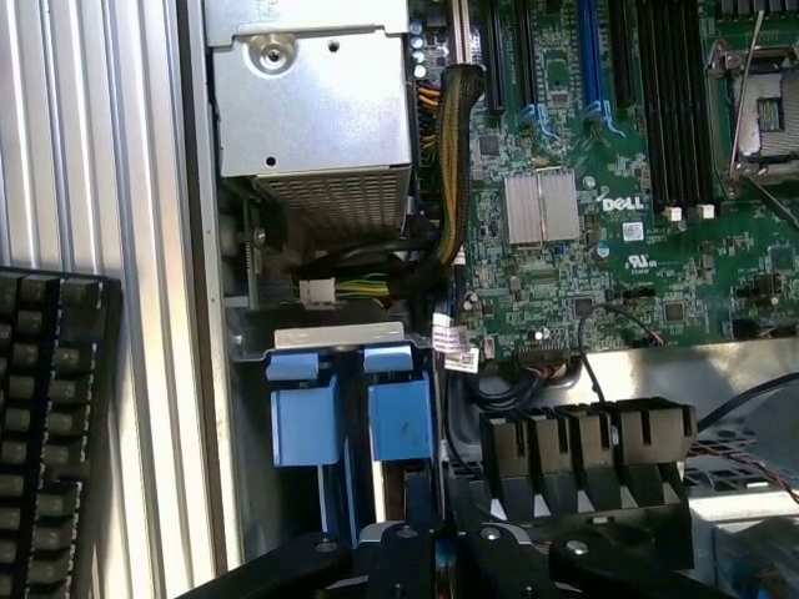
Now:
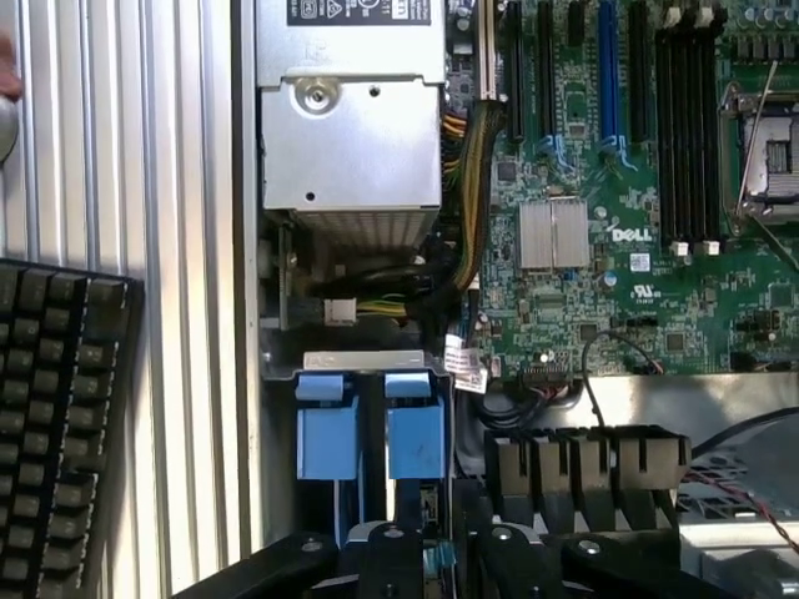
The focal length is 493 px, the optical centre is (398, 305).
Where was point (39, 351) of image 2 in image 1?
[12, 356]
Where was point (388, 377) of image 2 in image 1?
[367, 352]
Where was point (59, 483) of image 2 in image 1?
[40, 494]
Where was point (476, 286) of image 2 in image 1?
[461, 261]
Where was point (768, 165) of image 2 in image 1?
[760, 123]
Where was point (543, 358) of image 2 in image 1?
[538, 336]
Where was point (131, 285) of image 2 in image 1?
[107, 283]
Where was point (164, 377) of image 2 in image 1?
[147, 378]
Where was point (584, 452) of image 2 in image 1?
[585, 428]
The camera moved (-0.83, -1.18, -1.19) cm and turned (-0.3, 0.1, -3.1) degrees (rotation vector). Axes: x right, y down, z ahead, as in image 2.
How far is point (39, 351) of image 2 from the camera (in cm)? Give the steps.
Same point in image 1: (12, 356)
Lens distortion: small
Corrected for the turn = (12, 356) rotated by (0.3, -0.1, 3.1) degrees = (9, 332)
Disparity in x = 9 - 39 = -30 px
Pixels from centre = 9 - 398 = -389 px
Depth = (focal length * move right - pixels from centre * move ahead) / disparity = (493 * (-0.83) - (-389) * (-1.19)) / (-30) = (-409.19 - 462.91) / (-30) = -872.1 / (-30) = 29.1 cm
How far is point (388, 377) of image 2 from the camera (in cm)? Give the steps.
Same point in image 1: (367, 352)
Lens distortion: small
Corrected for the turn = (367, 352) rotated by (0.3, -0.1, 3.1) degrees = (364, 348)
Disparity in y = 348 - 377 = -29 px
Pixels from centre = 348 - 305 = 43 px
Depth = (focal length * move down - pixels from centre * move ahead) / disparity = (493 * (-1.18) - 43 * (-1.19)) / (-29) = (-581.74 - (-51.17)) / (-29) = -530.57 / (-29) = 18.3 cm
